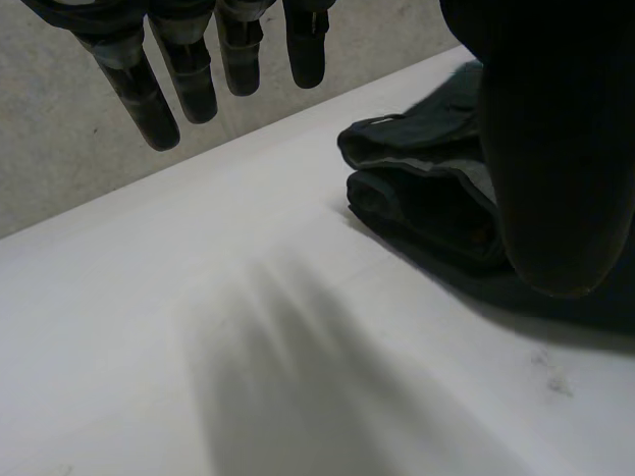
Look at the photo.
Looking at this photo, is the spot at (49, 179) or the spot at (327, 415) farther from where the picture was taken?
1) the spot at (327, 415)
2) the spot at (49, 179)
2)

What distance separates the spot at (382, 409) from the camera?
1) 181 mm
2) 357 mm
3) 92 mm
1)

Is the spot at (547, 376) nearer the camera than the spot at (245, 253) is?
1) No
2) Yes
2)

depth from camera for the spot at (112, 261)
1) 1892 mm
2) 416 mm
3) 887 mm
2)

